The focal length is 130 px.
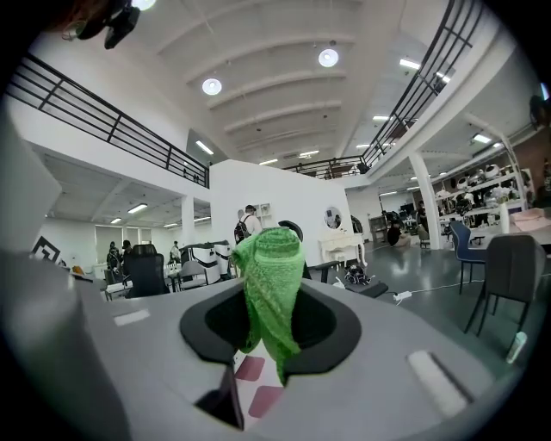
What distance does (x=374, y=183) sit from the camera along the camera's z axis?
423.5cm

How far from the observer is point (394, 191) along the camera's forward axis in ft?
15.868

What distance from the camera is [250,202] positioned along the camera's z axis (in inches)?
137.32

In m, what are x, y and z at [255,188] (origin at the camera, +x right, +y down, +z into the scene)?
(-0.544, -0.752, 3.536)

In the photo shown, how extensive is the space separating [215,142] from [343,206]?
5304 mm

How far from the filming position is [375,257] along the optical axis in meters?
2.827

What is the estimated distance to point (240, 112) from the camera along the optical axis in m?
4.557

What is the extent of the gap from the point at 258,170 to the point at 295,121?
3822 mm

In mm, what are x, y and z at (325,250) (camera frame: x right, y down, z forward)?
(1176, 822, 2863)

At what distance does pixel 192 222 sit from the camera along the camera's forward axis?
3.002 metres

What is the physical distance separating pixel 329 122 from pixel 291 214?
5.508 m

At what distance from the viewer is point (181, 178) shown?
9.188ft

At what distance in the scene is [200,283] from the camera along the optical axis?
1825 millimetres

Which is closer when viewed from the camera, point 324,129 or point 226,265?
point 226,265

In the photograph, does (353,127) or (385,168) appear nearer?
(385,168)

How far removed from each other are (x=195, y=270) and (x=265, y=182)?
2.716 m

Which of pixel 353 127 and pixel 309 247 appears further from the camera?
pixel 353 127

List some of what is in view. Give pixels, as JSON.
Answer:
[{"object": "green cloth", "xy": [269, 276]}]
